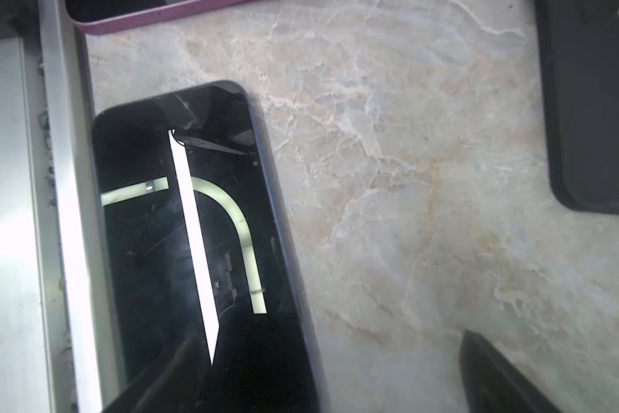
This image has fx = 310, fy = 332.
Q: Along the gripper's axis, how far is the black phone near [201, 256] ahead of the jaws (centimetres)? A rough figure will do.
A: 5
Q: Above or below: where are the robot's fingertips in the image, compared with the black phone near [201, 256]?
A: below
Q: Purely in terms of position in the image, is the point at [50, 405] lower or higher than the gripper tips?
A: lower
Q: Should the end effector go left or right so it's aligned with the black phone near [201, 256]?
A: left
